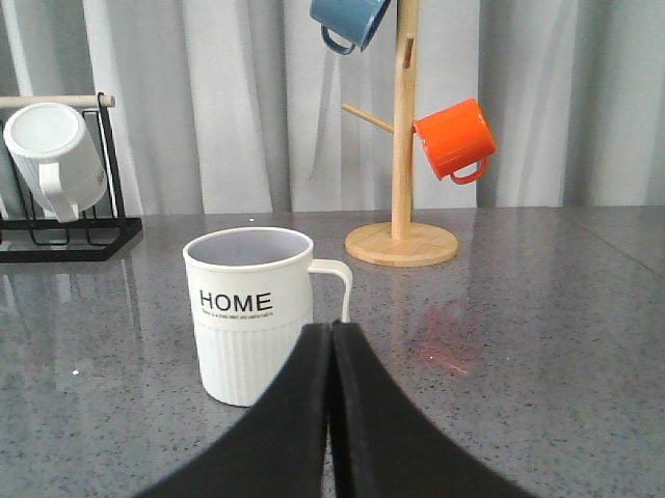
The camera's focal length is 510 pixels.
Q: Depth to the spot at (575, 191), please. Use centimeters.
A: 79.0 cm.
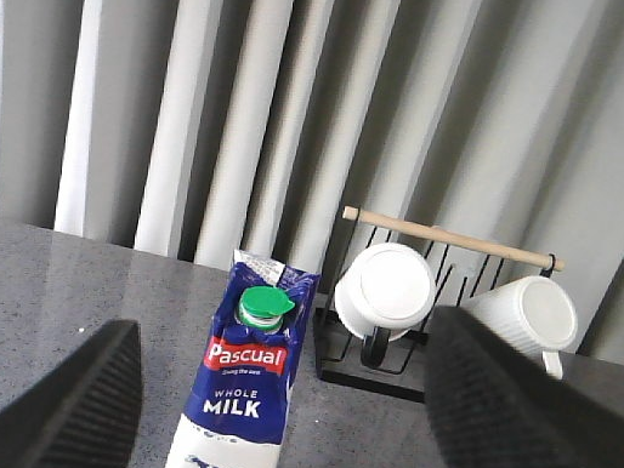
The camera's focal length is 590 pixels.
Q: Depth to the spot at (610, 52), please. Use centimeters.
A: 71.9 cm.
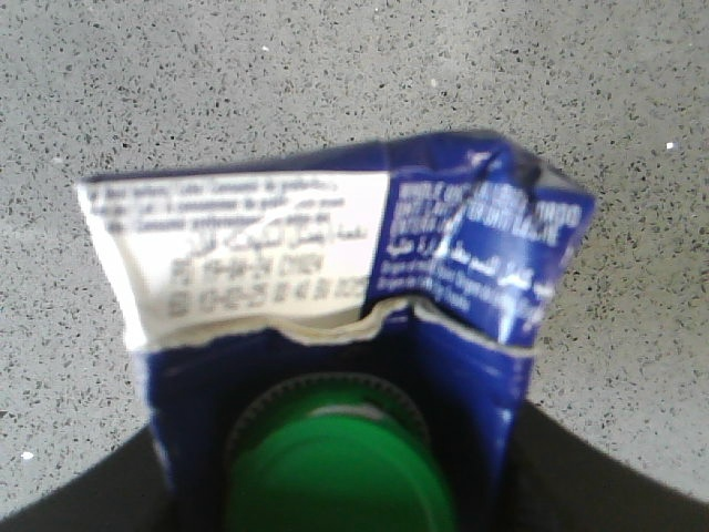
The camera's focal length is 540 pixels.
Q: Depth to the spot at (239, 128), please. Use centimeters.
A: 28.5 cm.
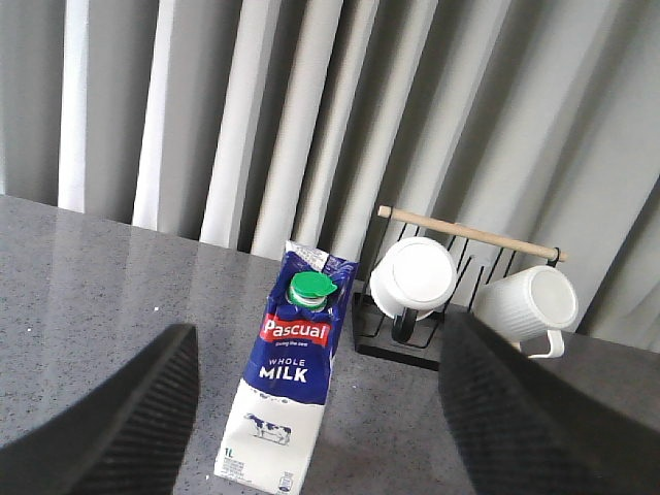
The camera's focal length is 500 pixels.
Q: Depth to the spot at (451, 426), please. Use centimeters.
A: 10.9 cm.
